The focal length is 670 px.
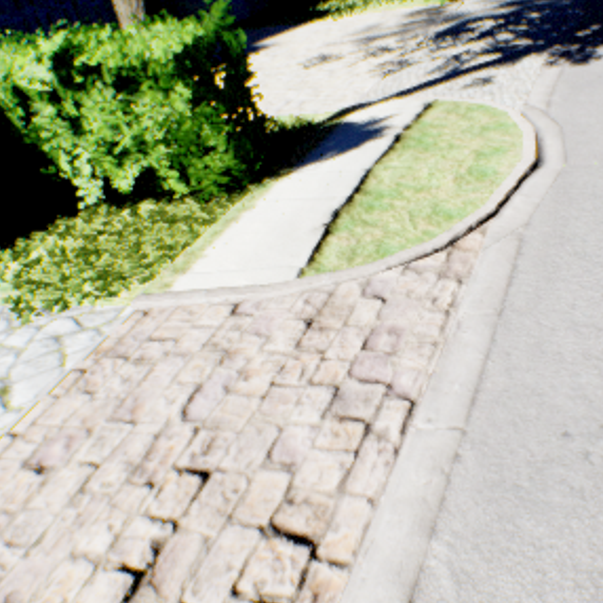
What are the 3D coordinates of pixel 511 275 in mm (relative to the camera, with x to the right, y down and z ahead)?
(1881, -236, 5739)

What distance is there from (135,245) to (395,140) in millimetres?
3719

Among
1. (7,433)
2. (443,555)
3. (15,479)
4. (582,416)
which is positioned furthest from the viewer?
(7,433)

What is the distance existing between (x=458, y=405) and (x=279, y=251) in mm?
3203

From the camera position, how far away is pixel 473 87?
10883 millimetres

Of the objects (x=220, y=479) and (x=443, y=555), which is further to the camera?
(x=220, y=479)

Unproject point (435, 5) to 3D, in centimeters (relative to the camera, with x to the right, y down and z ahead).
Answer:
(401, -873, 1915)

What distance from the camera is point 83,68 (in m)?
8.89

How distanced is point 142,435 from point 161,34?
5.22 metres

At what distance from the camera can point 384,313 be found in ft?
18.8

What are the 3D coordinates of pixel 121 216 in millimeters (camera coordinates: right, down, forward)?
(-2239, -1133, 9364)

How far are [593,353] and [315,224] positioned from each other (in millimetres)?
3736

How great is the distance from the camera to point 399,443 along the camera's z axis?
14.4ft

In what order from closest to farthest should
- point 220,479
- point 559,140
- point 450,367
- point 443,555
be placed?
1. point 443,555
2. point 220,479
3. point 450,367
4. point 559,140

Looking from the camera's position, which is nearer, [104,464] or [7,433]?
[104,464]

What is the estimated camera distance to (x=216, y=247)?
25.2 ft

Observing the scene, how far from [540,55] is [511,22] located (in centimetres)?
336

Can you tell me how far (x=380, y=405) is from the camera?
4.74 metres

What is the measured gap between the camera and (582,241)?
5.90 meters

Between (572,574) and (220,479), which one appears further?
(220,479)

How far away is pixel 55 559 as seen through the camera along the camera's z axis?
4.41 meters

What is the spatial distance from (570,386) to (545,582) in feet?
4.92

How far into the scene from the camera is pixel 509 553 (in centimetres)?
346
